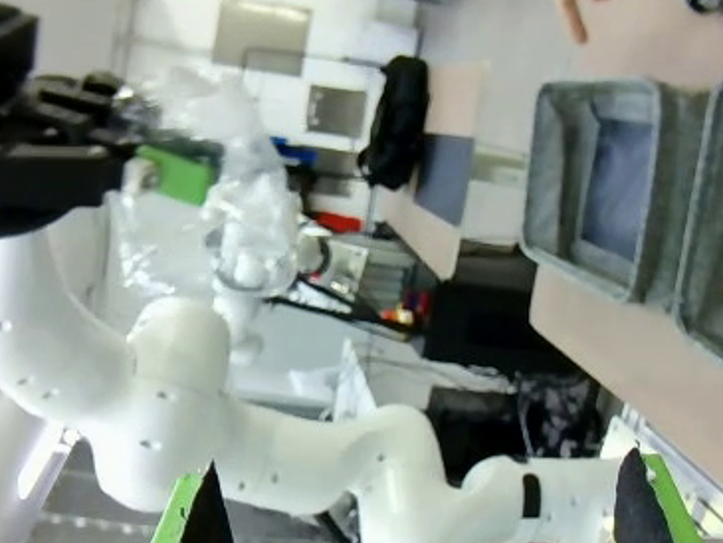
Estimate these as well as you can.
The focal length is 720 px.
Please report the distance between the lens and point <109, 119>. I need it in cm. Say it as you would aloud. Thirty-three centimetres.
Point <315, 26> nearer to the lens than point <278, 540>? No.
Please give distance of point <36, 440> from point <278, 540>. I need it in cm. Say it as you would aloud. One hundred seventy centimetres.
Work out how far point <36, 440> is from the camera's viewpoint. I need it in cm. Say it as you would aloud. Four hundred thirty-two centimetres.
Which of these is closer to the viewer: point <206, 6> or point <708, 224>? Point <708, 224>.
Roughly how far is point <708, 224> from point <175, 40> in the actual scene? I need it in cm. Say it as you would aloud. Five hundred fifty-four centimetres.
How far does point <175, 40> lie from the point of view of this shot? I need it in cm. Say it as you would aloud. Five hundred forty-nine centimetres.
